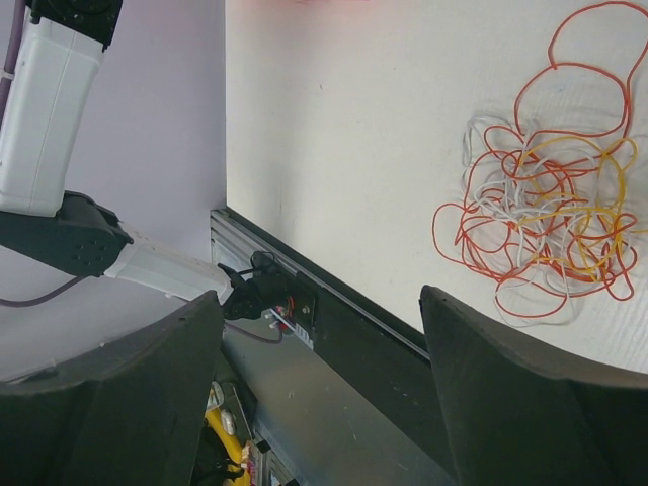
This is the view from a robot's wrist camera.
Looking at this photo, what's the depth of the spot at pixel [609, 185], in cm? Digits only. 31.7
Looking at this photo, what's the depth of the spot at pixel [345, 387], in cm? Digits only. 65.2
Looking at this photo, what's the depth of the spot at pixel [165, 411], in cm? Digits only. 9.5
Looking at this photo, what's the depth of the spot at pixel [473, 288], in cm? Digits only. 43.3
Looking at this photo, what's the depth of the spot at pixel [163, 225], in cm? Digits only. 86.9
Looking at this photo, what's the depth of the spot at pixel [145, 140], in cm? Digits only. 77.6
